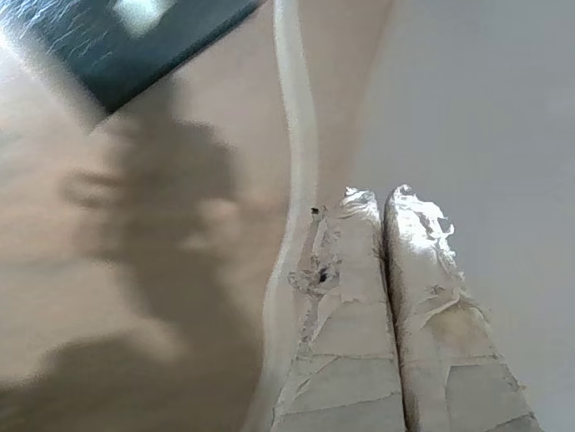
Prompt: What's the spatial distance between the case at pixel column 115, row 15 and the spot at column 54, row 419? Round it.
Response: 18 inches.

Prompt: How much more depth does the spot at column 54, row 419 have than the case at pixel column 115, row 15? Round it.
Response: 9 inches.

Prompt: How much extra depth does the spot at column 319, row 177 have over the spot at column 504, row 149? Round it.
Response: 8 inches.

Prompt: i need the depth for the spot at column 80, row 256
Round it.
Response: 23 inches.

Prompt: The spot at column 305, row 32 — depth? Round it.
Response: 25 inches.

Prompt: For this image, determine the depth of the spot at column 60, row 170. Round it.
Response: 22 inches.

